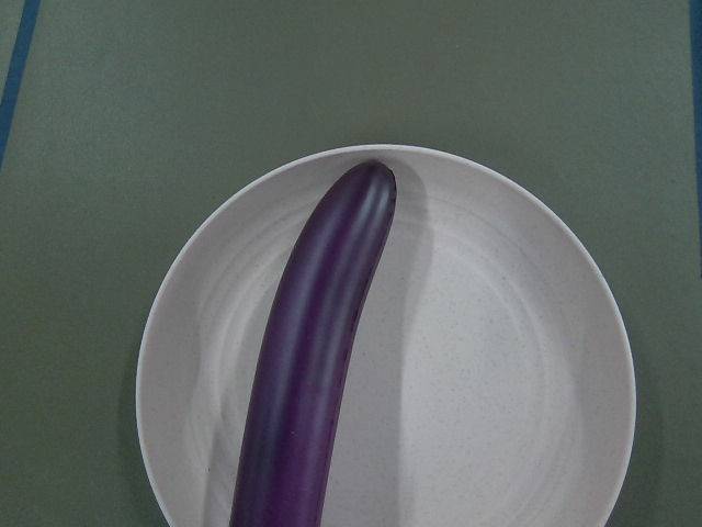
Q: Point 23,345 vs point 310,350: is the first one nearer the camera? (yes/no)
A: no
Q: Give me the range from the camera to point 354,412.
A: about 25.5 centimetres
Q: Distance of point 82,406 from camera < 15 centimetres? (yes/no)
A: no
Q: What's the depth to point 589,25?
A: about 29.0 centimetres
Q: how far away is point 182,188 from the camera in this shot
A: about 29.1 centimetres
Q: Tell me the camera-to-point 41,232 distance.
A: about 29.2 centimetres
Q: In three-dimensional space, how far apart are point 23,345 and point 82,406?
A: about 5.0 centimetres
